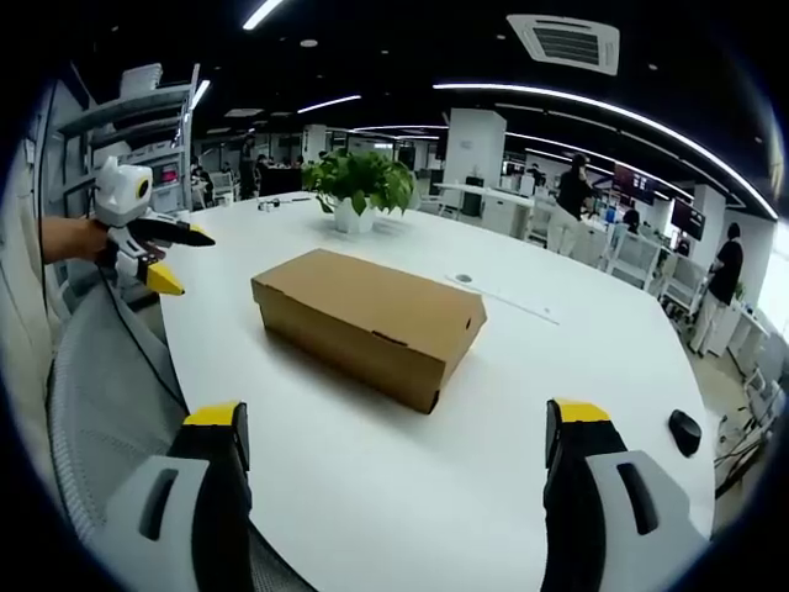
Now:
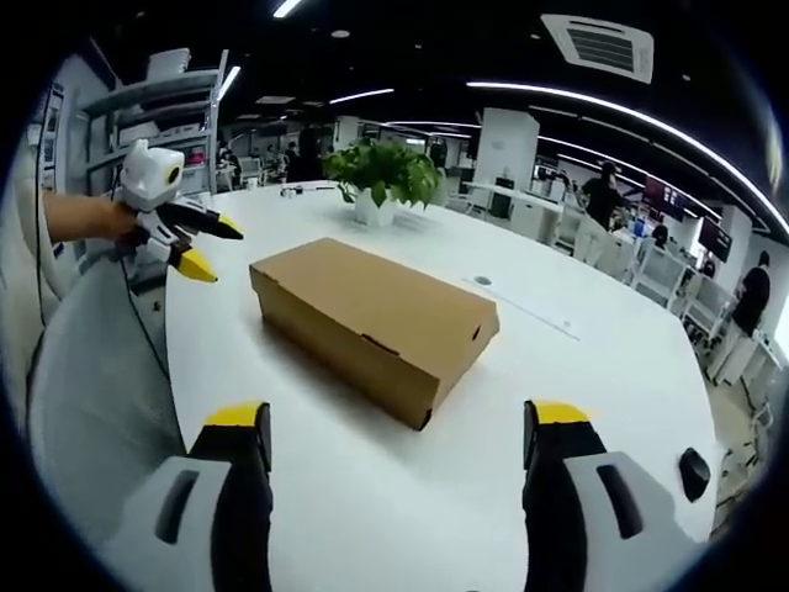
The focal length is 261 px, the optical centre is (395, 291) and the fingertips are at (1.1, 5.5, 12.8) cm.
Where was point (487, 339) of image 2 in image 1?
[478, 328]
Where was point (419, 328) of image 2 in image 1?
[420, 322]
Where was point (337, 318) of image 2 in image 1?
[346, 320]
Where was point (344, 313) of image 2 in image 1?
[352, 315]
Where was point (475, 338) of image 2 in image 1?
[468, 327]
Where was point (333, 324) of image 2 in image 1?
[342, 326]
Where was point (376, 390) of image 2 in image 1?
[384, 382]
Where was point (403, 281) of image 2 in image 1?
[398, 283]
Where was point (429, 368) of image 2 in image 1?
[435, 354]
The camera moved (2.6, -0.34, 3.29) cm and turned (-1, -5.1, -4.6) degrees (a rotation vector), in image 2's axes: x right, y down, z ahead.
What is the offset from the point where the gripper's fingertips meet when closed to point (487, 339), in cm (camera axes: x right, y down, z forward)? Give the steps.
In image 1: (478, 328)
Lens distortion: too large to triangulate
Depth ≈ 29.7 cm
Right of the camera ≈ 11.1 cm
Down from the camera ≈ 5.9 cm
From the fingertips = (right, down, depth) - fingertips = (11.1, 5.9, 29.7) - (1.1, 5.5, 12.8) = (10.0, 0.4, 16.9) cm
Between the fingers? no
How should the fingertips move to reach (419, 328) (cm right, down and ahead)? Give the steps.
In image 1: (420, 322)
Lens distortion: small
Without the rotation = (420, 322) rotated by (1, 5.1, 4.6) degrees = (441, 321)
Parallax in x = 441 - 419 = 22 px
Pixels from centre = 441 - 395 = 46 px
Depth = (focal length * move right - pixels from centre * move ahead) / parallax = (261 * 2.6 - 46 * 3.29) / 22 = (678.6 - 151.34) / 22 = 527.26 / 22 = 24.0 cm
Right of the camera = (x - centre x) * depth / focal length = (419 - 395) * 24.0 / 261 = 2.2 cm
Down from the camera = (y - centre y) * depth / focal length = (328 - 291) * 24.0 / 261 = 3.4 cm
From the fingertips = (right, down, depth) - fingertips = (2.2, 3.4, 24.0) - (1.1, 5.5, 12.8) = (1.1, -2.1, 11.2) cm
Between the fingers? no
